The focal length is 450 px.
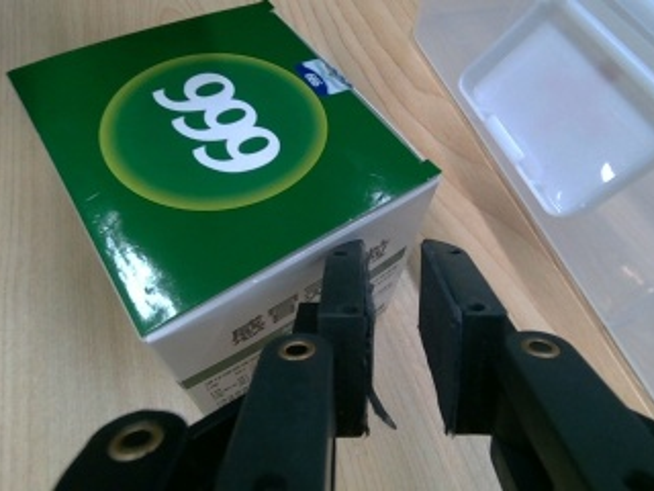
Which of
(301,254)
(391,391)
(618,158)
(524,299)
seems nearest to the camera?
(301,254)

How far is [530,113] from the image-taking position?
14.6cm

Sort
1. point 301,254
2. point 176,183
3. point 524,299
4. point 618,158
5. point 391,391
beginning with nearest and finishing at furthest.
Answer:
point 301,254 → point 176,183 → point 618,158 → point 391,391 → point 524,299

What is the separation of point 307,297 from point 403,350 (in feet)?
0.27

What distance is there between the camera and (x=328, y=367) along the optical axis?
62mm

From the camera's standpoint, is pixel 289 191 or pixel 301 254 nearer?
pixel 301 254

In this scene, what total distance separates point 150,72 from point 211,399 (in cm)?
8.5

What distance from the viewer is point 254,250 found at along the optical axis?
0.257ft

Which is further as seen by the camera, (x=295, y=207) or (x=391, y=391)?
(x=391, y=391)

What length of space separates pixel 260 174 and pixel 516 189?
14.8 centimetres

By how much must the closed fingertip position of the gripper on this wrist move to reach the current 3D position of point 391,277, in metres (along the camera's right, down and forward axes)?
(0.003, 0.003, 0.019)

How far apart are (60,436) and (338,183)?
12.3 centimetres

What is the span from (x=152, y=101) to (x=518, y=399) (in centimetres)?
10.5

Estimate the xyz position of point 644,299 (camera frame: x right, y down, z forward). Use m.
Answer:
(0.135, 0.023, 0.179)

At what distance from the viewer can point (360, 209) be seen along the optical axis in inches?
3.33

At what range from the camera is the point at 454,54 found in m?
0.25

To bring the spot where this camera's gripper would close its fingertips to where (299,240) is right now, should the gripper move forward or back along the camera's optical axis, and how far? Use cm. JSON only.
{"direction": "back", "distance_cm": 3.1}

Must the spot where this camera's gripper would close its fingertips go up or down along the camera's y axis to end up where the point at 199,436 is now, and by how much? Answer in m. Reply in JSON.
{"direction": "down", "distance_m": 0.020}

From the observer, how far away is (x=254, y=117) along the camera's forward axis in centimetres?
11.4

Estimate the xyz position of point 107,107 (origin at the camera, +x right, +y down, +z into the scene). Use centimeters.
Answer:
(-4.7, -3.0, 9.9)

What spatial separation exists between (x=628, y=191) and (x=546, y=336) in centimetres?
18.8

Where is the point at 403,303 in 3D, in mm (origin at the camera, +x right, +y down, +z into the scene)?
(30, 23, 172)

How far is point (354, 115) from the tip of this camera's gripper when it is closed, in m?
0.04

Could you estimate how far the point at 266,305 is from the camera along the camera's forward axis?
0.278 ft

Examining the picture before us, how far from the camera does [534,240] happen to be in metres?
0.19

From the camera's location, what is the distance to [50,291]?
0.17 metres

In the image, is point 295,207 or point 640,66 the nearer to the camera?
point 295,207
